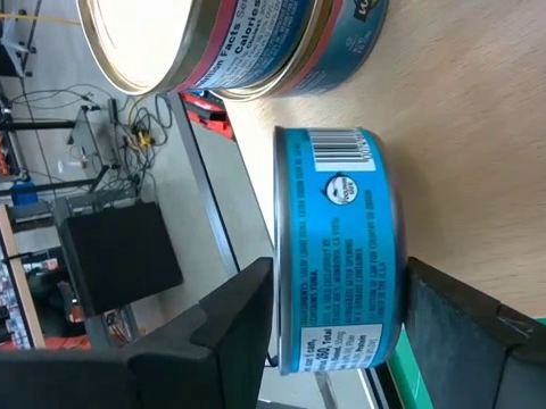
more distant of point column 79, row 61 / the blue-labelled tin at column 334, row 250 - Point column 79, row 61
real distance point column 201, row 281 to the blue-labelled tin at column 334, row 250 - 2.35 m
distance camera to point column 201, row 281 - 2.35 m
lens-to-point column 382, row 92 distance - 0.15 m
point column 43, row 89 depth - 3.89 m
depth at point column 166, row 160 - 2.40 m
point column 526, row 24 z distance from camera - 0.11 m
